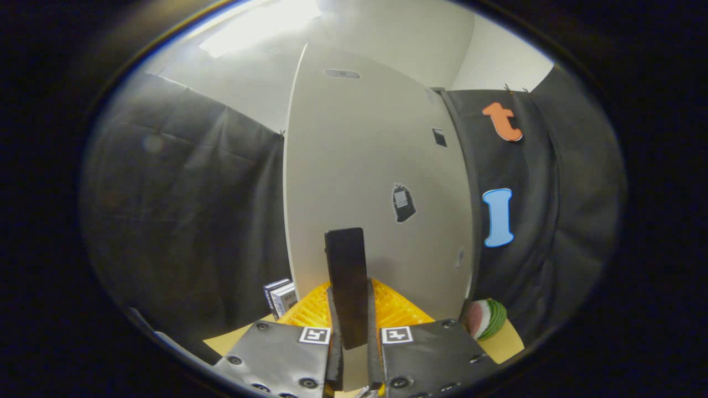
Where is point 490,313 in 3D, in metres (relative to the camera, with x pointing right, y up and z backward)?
(0.496, -0.463, -0.419)

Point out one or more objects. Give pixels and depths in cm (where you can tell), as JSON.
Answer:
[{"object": "dark door handle", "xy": [346, 276]}, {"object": "pale cabinet door", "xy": [376, 165]}, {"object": "watermelon slice", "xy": [485, 318], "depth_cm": 40.7}]

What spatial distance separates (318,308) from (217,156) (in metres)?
0.837

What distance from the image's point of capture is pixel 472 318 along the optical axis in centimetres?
48.4

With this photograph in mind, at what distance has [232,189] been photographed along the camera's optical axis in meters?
0.690

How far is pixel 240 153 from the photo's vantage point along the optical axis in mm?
714

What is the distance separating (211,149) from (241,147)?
183mm

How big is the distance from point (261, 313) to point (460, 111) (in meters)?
1.584

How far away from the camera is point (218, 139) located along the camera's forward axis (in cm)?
57.9

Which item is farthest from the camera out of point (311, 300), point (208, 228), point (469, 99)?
point (469, 99)

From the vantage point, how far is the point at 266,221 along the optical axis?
0.871m

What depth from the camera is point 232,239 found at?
2.190 ft

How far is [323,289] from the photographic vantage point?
122mm

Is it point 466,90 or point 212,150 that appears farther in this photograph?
point 466,90

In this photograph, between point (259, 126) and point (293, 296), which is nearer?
point (293, 296)

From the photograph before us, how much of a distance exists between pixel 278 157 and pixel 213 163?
45.8cm

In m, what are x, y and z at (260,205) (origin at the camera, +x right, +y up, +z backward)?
(-0.514, 0.002, -0.849)

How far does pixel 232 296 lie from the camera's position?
585 millimetres
